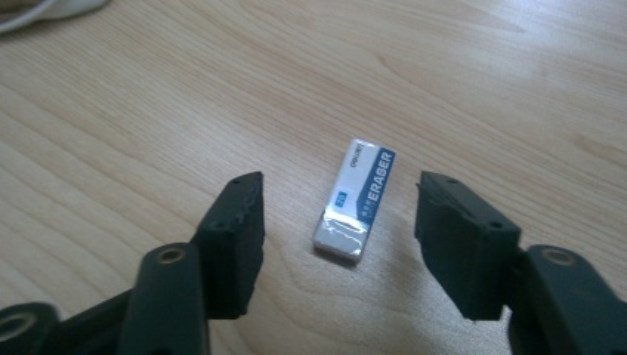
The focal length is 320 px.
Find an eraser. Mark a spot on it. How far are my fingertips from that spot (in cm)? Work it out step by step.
Where the fingertips would meet: at (338, 195), depth ≈ 11.2 cm
Eraser: at (342, 231), depth ≈ 11.0 cm
Forward = object depth - fingertip depth = 11.0 - 11.2 = -0.2 cm
Right of the fingertips ≈ 0.1 cm
Down from the fingertips ≈ 1.2 cm
Total distance = √(forward² + right² + down²) = √((-0.2)² + 0.1² + 1.2²) = 1.2 cm
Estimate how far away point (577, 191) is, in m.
0.12
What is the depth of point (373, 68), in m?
0.15
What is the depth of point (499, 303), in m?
0.07
